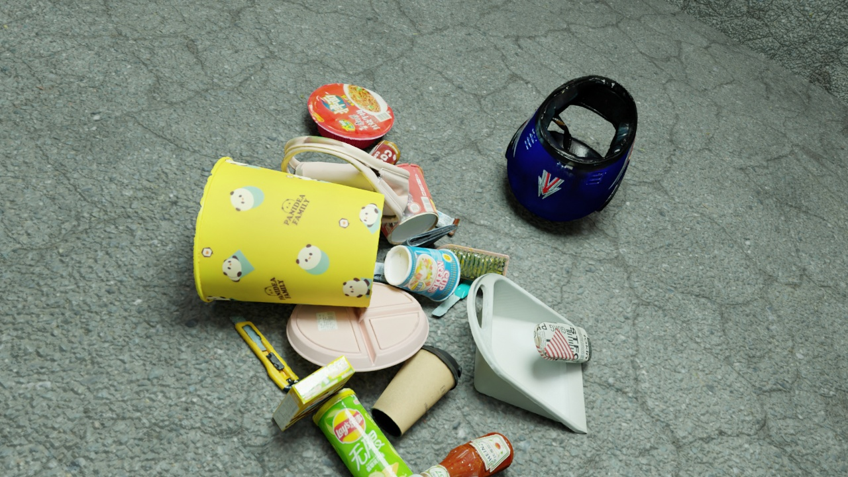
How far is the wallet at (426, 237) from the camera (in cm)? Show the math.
Opposite edges: (406, 245), (456, 224)
Actual size across the view ~ 10.2 cm
Size in pixels = sqrt((456 - 406)**2 + (245 - 224)**2) = 54 px
Focal length ~ 610 px
Depth = focal length * actual size / size in pixels = 610 * 10.2 / 54 = 115.2 cm
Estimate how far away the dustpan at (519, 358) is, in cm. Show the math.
Opposite edges: (479, 277), (585, 432)
Actual size across the view ~ 31.8 cm
Size in pixels = sqrt((585 - 479)**2 + (432 - 277)**2) = 188 px
Depth = focal length * actual size / size in pixels = 610 * 31.8 / 188 = 103.2 cm
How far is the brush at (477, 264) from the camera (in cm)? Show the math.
Opposite edges: (438, 248), (508, 262)
Actual size across the view ~ 13.7 cm
Size in pixels = sqrt((508 - 438)**2 + (262 - 248)**2) = 71 px
Depth = focal length * actual size / size in pixels = 610 * 13.7 / 71 = 117.7 cm
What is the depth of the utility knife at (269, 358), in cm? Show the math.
Opposite edges: (233, 316), (291, 387)
Actual size across the view ~ 14.3 cm
Size in pixels = sqrt((291 - 233)**2 + (387 - 316)**2) = 92 px
Depth = focal length * actual size / size in pixels = 610 * 14.3 / 92 = 94.8 cm
